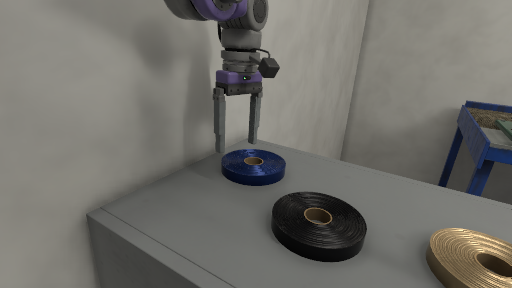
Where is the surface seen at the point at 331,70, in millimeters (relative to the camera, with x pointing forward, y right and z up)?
(1358, 385, 374)

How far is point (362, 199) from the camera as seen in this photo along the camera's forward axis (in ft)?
1.634

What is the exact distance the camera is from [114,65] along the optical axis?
401 millimetres

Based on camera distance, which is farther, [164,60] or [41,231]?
[164,60]

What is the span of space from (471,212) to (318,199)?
0.930ft

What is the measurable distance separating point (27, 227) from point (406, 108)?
76.81 inches

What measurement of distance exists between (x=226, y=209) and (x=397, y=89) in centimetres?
171.2

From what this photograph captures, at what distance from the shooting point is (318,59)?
1.157 meters

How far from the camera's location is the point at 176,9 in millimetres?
362

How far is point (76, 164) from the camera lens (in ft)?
1.270

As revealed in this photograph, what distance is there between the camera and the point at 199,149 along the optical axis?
615 millimetres

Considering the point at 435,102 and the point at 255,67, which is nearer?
the point at 255,67

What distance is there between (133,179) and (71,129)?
14.1 cm

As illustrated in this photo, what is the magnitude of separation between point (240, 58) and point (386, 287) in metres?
0.383

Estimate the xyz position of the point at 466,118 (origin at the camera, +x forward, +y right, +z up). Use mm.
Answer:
(1336, 1055, 128)

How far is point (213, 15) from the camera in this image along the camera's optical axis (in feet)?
1.140

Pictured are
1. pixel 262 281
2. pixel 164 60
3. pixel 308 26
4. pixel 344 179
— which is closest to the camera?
pixel 262 281

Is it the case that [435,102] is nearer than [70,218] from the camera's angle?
No

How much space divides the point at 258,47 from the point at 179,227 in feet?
1.046

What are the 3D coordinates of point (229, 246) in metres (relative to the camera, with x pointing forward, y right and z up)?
(0.364, -0.036, -0.140)

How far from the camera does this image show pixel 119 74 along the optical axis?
0.411m

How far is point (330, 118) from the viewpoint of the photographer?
5.124 ft

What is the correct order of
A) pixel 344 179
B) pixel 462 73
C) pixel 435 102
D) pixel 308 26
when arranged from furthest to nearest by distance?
pixel 435 102, pixel 462 73, pixel 308 26, pixel 344 179
